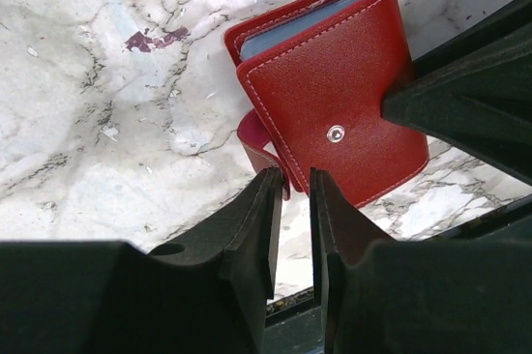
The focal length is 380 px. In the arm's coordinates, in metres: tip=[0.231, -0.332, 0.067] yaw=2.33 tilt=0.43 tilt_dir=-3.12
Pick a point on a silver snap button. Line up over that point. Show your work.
Silver snap button: pixel (336, 132)
Spot straight below the gripper: (281, 144)
Error right in the picture ≈ 0.026 m
Error up in the picture ≈ 0.001 m
Picture right, in the arm's axes = (cos(yaw), sin(yaw)) = (cos(2.33), sin(2.33)) = (-0.688, 0.725)
Picture up, in the arm's axes = (-sin(yaw), cos(yaw)) = (-0.725, -0.688)
Move = error right * picture right + error up * picture up = 0.026 * (-0.688, 0.725) + 0.001 * (-0.725, -0.688) = (-0.019, 0.018) m
Goal = tip + move = (0.231, -0.332) + (-0.019, 0.018) = (0.212, -0.314) m
Length of the move = sqrt((-0.019)^2 + 0.018^2) = 0.026 m
Lined up to begin with (within 0.02 m)? 0.026 >= 0.02, so no
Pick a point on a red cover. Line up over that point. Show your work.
Red cover: pixel (323, 80)
Spot straight below the gripper: (281, 144)
Error right in the picture ≈ 0.019 m
Error up in the picture ≈ 0.029 m
Picture right, in the arm's axes = (cos(yaw), sin(yaw)) = (cos(2.33), sin(2.33)) = (-0.688, 0.725)
Picture up, in the arm's axes = (-sin(yaw), cos(yaw)) = (-0.725, -0.688)
Move = error right * picture right + error up * picture up = 0.019 * (-0.688, 0.725) + 0.029 * (-0.725, -0.688) = (-0.034, -0.006) m
Goal = tip + move = (0.231, -0.332) + (-0.034, -0.006) = (0.197, -0.338) m
Length of the move = sqrt((-0.034)^2 + (-0.006)^2) = 0.035 m
Lined up to begin with (within 0.02 m)? 0.035 >= 0.02, so no
